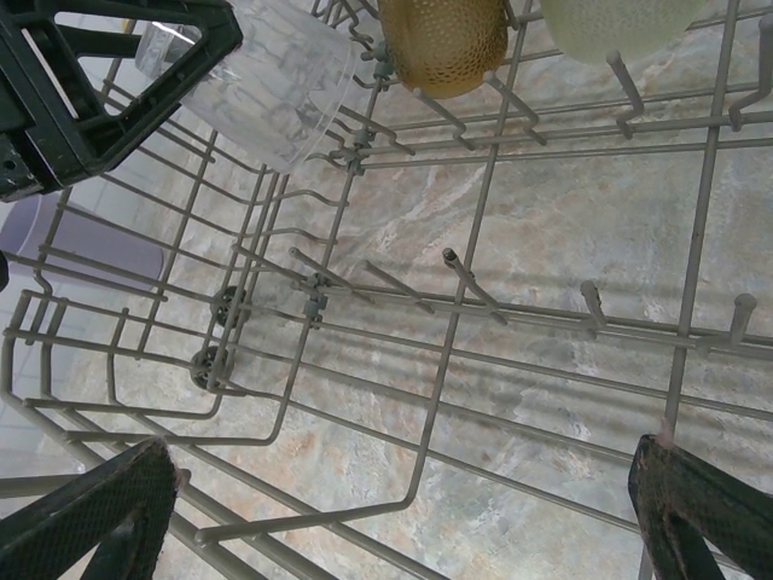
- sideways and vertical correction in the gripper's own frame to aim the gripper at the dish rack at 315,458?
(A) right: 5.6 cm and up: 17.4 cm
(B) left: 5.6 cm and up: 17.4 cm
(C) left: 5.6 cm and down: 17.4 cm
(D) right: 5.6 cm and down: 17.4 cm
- C
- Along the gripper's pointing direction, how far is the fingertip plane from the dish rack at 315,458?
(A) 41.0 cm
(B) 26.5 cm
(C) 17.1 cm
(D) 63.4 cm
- C
